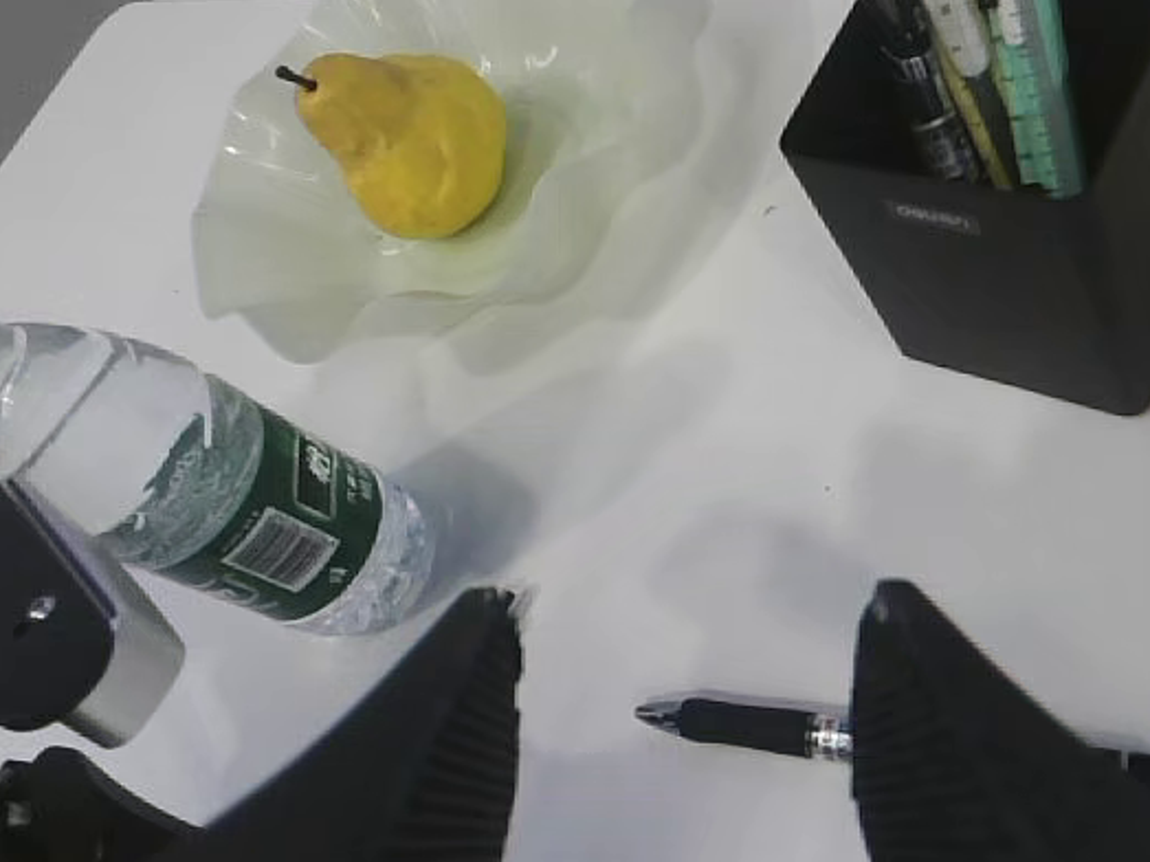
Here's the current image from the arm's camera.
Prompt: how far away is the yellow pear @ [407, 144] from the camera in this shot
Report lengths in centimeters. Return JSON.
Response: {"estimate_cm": 41.1}

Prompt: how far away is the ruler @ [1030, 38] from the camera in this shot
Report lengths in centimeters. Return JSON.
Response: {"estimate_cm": 25.4}

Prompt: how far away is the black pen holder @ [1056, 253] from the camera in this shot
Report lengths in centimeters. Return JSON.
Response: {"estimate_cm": 22.8}

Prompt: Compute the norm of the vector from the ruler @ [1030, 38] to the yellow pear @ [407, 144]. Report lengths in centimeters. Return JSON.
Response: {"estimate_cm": 24.4}

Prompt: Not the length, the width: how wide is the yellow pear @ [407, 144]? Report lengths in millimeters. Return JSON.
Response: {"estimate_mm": 70}

